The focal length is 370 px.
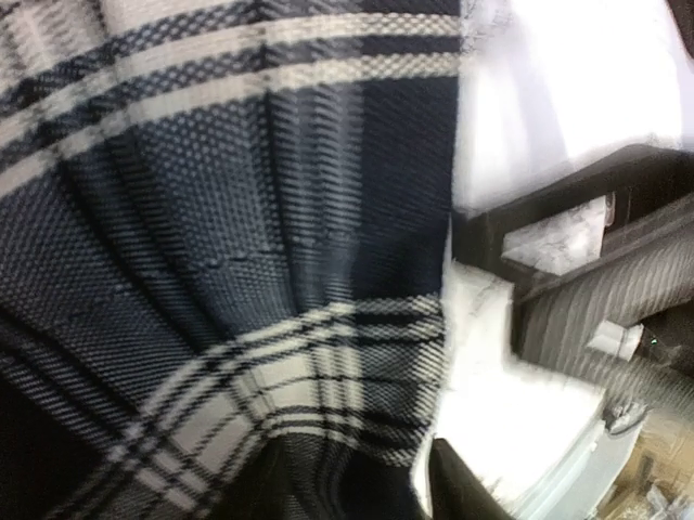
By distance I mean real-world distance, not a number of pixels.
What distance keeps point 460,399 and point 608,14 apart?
25.2 cm

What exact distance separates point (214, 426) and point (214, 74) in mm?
90

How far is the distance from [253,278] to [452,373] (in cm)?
8.4

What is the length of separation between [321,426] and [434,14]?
0.436 feet

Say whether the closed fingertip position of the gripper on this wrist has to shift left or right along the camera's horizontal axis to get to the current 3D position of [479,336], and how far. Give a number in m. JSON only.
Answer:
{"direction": "right", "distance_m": 0.048}

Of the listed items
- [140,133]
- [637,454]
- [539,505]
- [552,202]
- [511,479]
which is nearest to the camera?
[140,133]

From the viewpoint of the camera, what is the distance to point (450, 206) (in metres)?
0.111

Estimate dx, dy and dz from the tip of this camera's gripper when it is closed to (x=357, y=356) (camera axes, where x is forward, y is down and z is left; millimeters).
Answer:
(12, -27, 0)

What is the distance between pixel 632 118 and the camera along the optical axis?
0.193 meters

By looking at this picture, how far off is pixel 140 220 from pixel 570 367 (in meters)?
0.092

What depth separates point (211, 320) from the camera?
8.5cm

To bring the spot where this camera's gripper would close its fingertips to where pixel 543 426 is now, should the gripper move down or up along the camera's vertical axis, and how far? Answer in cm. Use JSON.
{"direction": "down", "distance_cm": 4.8}

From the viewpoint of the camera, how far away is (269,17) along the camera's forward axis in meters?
0.074

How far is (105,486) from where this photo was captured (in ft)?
0.242

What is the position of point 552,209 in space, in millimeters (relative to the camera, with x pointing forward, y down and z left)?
(90, -16, -55)

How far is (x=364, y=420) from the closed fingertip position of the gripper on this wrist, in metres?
0.016

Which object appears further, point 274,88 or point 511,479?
point 511,479

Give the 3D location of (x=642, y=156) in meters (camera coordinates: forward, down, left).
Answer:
(0.083, -0.033, -0.087)

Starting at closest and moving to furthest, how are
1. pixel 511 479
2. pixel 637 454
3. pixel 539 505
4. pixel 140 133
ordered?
1. pixel 140 133
2. pixel 511 479
3. pixel 539 505
4. pixel 637 454

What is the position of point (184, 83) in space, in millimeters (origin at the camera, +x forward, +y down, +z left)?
(70, -42, 38)

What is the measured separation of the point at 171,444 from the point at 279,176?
0.078m

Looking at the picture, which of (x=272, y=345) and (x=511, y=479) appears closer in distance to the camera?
(x=272, y=345)

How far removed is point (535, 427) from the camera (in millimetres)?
189

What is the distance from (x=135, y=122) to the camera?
0.221 feet

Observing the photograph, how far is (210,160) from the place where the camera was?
77 millimetres

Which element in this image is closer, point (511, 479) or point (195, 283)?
point (195, 283)

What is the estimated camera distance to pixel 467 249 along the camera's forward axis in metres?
0.098
